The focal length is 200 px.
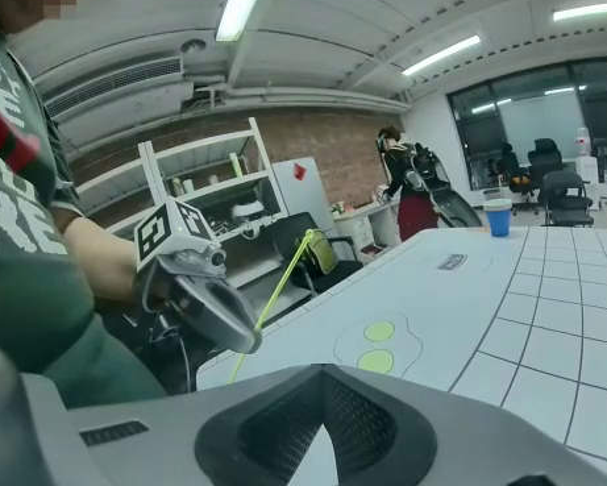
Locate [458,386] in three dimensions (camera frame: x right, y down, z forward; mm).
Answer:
(157, 145, 135)

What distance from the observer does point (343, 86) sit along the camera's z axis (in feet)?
9.550

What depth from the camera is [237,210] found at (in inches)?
73.45

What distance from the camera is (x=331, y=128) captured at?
3.073 m

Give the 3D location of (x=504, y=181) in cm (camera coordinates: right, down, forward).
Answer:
(366.2, -128.8, 259.7)

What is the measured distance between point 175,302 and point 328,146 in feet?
10.836

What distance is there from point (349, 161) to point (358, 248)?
160.4 centimetres

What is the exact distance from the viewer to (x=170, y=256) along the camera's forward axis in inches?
7.56

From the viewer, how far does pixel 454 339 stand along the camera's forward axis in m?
0.194

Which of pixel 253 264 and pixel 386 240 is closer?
pixel 253 264

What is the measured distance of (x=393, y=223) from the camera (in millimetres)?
2989

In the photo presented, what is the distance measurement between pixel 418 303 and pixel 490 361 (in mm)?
156

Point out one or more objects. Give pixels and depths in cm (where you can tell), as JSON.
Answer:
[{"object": "blue cup", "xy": [498, 220], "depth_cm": 36.4}, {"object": "stick", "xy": [282, 281]}]

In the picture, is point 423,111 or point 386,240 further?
point 423,111

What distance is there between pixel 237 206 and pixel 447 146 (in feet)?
14.351

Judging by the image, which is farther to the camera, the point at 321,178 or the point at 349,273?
the point at 321,178

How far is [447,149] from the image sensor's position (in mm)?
3515

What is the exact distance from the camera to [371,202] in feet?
11.411
